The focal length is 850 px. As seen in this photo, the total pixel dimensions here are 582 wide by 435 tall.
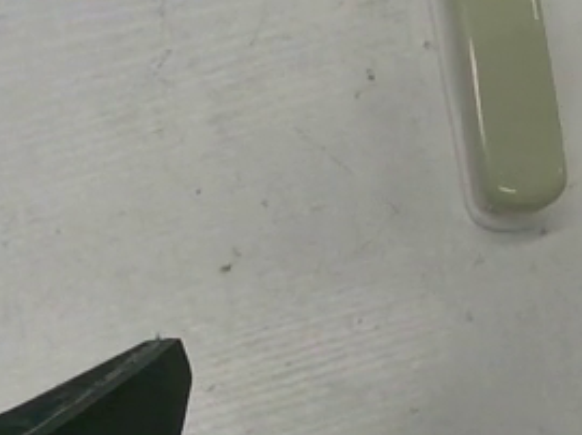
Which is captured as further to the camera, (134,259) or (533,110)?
(134,259)

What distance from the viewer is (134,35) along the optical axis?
1.045ft

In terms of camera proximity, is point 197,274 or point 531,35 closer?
point 531,35

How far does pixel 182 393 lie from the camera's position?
15.7 centimetres

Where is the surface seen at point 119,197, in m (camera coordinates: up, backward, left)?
(0.006, -0.303, 0.057)

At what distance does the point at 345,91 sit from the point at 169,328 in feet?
0.335

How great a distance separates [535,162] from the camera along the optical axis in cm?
25.2

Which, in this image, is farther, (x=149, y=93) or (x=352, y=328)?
(x=149, y=93)

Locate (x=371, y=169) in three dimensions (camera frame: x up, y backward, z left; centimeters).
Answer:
(1.7, -29.6, -2.9)

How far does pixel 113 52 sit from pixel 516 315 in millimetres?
169

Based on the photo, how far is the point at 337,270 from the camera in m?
0.288

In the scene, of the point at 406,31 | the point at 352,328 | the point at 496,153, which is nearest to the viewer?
the point at 496,153

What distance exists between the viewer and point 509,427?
0.268m

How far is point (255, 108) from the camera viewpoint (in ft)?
1.006

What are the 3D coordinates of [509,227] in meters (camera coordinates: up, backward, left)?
(-0.003, -0.286, -0.075)

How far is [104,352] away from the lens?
28.9cm

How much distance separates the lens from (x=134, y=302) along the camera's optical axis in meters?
0.292

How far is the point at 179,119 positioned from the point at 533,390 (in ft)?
0.503

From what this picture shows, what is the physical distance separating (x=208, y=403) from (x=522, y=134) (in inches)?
5.21

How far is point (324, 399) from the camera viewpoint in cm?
27.7

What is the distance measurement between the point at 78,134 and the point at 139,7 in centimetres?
5.1

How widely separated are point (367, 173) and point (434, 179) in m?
0.023

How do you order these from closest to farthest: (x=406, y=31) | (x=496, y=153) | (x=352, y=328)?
1. (x=496, y=153)
2. (x=352, y=328)
3. (x=406, y=31)
